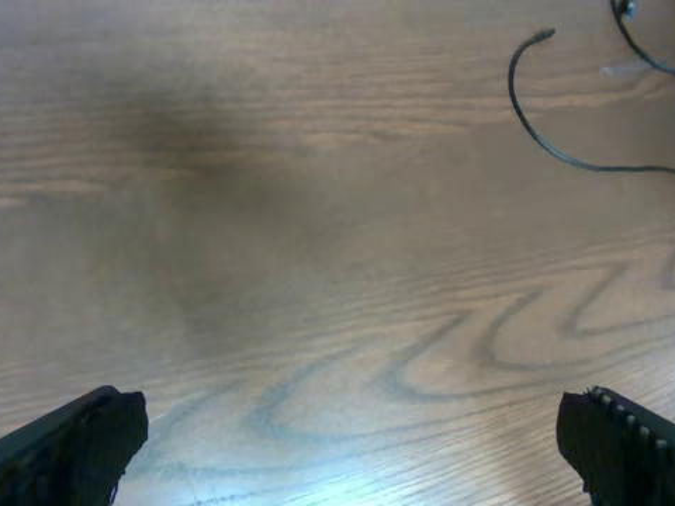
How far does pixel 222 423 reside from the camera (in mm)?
360

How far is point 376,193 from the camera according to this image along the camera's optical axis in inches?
17.10

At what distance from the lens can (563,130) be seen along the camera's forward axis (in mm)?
499

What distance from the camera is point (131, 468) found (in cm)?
34.1

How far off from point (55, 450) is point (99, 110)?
1.307 feet

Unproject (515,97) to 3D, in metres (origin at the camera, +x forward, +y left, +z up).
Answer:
(0.496, -0.197, 0.172)

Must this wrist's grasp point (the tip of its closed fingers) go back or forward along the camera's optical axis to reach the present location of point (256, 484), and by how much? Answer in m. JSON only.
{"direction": "forward", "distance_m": 0.259}

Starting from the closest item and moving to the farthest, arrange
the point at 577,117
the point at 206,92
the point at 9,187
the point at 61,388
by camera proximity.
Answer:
the point at 61,388, the point at 9,187, the point at 206,92, the point at 577,117

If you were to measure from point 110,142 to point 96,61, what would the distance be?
0.08 metres

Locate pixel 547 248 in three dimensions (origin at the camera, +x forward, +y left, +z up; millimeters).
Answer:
(457, -215, 5)

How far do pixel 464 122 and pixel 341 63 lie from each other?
0.465ft

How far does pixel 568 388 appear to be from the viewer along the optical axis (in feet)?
1.39

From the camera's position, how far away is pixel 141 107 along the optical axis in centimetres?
41.0

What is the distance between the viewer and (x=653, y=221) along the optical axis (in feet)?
1.61

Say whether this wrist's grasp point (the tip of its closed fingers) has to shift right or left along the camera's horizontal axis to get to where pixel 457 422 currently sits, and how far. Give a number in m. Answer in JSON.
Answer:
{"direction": "right", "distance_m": 0.103}

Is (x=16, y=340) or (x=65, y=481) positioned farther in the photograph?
(x=16, y=340)

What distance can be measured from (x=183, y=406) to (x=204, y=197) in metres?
0.17

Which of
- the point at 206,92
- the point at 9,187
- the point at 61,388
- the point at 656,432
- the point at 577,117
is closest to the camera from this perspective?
the point at 656,432

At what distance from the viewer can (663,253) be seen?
48.4 centimetres

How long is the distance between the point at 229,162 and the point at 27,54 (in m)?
0.20

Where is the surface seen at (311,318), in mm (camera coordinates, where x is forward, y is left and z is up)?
(394, 22, -56)

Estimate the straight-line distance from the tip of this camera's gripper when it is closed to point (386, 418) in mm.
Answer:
311

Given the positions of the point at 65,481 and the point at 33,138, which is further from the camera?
the point at 33,138

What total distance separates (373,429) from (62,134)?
36.1 centimetres

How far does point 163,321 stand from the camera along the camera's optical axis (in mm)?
371

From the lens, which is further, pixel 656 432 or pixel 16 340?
pixel 16 340

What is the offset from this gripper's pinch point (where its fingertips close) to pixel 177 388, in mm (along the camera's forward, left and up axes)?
(265, 127, -72)
